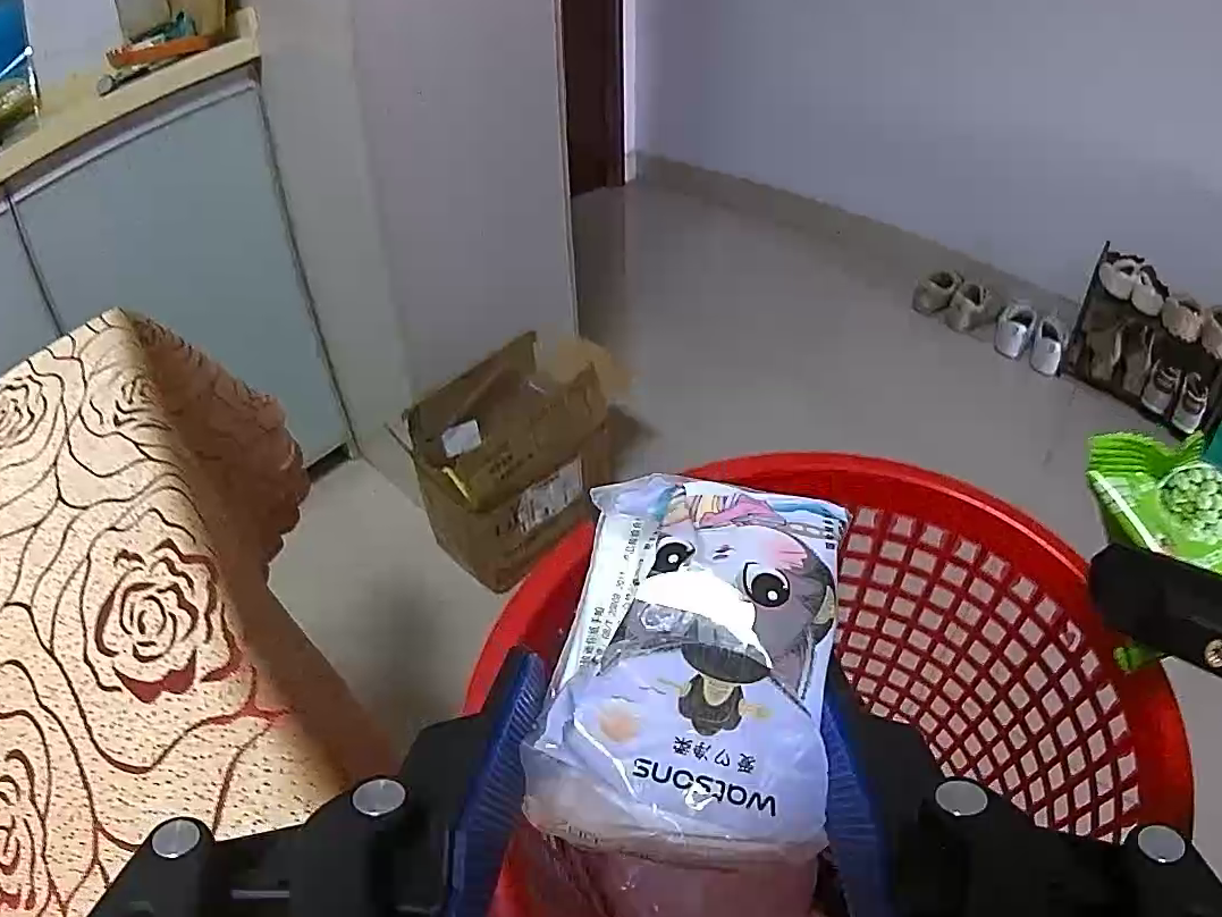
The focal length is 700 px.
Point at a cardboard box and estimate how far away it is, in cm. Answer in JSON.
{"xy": [506, 446], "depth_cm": 89.5}
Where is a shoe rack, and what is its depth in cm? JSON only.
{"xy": [1142, 342], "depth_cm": 125.8}
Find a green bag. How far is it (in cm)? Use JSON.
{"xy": [1176, 507], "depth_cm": 12.5}
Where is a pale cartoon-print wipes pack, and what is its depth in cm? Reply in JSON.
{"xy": [699, 649], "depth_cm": 10.3}
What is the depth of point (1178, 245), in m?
1.247
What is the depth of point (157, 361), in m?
0.347
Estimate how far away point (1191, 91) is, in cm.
100.9
